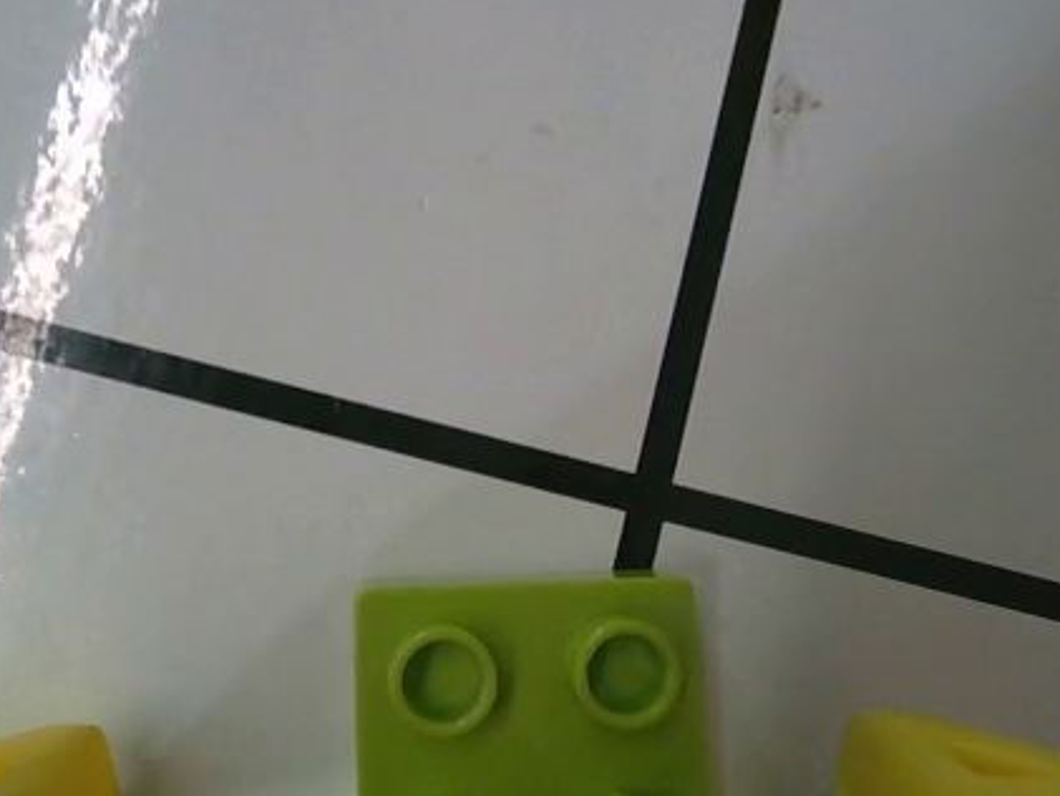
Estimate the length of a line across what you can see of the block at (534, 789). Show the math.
Actual span ≈ 3.1 cm
Endpoints: (360, 795), (708, 785)
Apparent span = √((708 - 360)² + (795 - 785)²) = 348 px
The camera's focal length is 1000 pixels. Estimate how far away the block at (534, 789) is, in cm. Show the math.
Depth = focal length · actual span / apparent span = 1000 · 3.1 / 348 = 8.9 cm
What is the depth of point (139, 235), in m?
0.102
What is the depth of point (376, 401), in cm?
10.1
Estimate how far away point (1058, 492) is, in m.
0.103
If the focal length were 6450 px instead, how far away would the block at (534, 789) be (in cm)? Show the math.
Depth = focal length · actual span / apparent span = 6450 · 3.1 / 348 = 57.5 cm
